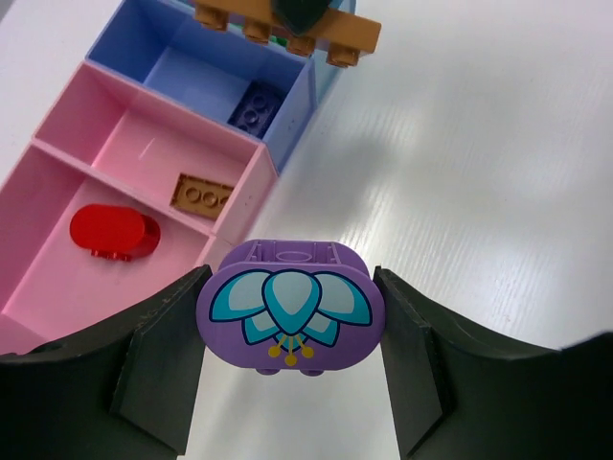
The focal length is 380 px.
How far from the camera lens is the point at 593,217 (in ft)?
1.044

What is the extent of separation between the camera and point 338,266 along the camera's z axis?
122mm

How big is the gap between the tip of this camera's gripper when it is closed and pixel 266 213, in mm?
190

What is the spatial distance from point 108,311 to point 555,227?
15.36 inches

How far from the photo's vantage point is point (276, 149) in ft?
0.971

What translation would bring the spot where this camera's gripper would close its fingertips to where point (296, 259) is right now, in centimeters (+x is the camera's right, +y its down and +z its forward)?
(0.1, -0.7, 0.4)

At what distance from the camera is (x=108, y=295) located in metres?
0.324

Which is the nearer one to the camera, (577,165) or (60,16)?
(577,165)

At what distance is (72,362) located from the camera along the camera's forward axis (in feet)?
0.198

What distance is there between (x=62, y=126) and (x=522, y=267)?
1.297 feet

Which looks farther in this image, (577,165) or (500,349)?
(577,165)

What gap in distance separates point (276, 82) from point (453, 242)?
0.208 meters

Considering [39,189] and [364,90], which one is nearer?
[39,189]

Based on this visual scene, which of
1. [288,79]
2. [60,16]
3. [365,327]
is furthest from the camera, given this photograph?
[60,16]

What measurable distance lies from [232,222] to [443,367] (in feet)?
0.743

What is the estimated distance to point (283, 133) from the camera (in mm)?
293

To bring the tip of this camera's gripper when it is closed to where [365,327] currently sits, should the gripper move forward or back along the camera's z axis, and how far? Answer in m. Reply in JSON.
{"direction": "back", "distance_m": 0.024}

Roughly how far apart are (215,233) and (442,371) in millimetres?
205

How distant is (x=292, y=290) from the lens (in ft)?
0.402

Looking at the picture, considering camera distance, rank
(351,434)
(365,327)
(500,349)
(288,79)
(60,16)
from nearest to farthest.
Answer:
(500,349) < (365,327) < (351,434) < (288,79) < (60,16)

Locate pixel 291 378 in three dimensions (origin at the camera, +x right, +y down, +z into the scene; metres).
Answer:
(-0.015, 0.121, 0.306)

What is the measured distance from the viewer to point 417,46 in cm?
35.8

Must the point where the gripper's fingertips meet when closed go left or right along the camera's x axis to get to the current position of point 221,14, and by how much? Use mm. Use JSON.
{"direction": "left", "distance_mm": 25}

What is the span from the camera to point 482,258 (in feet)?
1.039

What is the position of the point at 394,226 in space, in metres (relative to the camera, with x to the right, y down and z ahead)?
(0.073, -0.003, 0.326)

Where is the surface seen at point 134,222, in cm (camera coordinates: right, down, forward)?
(-14.2, -0.6, 30.1)

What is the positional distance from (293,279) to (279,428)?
0.752ft
